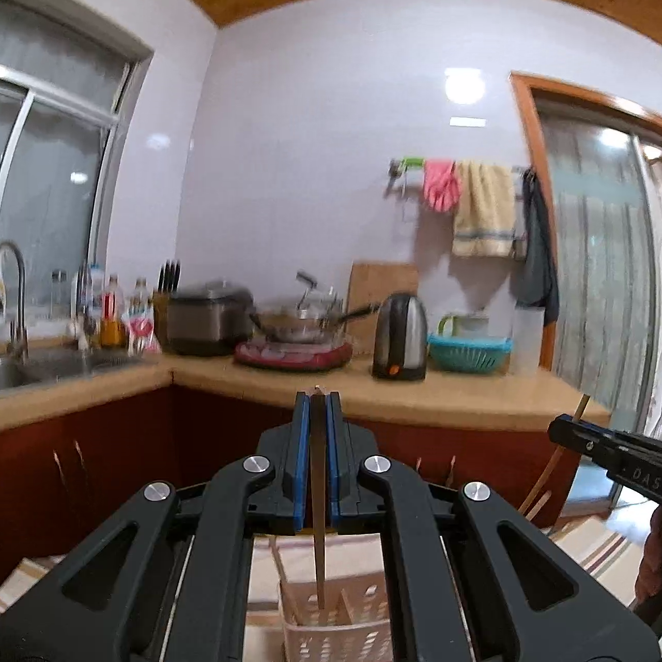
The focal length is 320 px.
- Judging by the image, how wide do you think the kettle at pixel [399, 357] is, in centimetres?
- about 13.6 centimetres
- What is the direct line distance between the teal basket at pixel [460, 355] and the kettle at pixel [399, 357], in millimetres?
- about 224 millimetres
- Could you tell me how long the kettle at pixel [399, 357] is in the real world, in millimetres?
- about 219 millimetres
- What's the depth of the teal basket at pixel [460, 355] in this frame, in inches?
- about 33.8 inches
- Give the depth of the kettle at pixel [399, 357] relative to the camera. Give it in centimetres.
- about 77.5 centimetres
